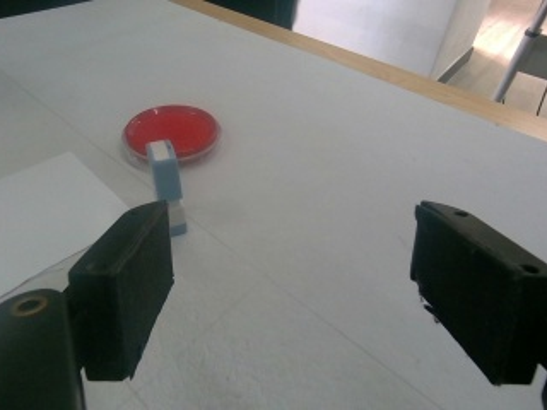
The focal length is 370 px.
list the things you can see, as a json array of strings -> ["red dish", "blue and white block", "white paper", "white table", "black gripper jaws"]
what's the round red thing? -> a shallow dish
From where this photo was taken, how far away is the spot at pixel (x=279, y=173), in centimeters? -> Approximately 29.3 centimeters.
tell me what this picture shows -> a white table with a wooden edge holds a red round dish, a small blue and white block and a sheet of white paper, with black gripper jaws in the foreground.
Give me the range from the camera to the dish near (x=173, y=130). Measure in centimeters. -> Its depth is about 30.4 centimeters.
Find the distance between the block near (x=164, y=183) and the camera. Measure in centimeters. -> That's 20.7 centimeters.
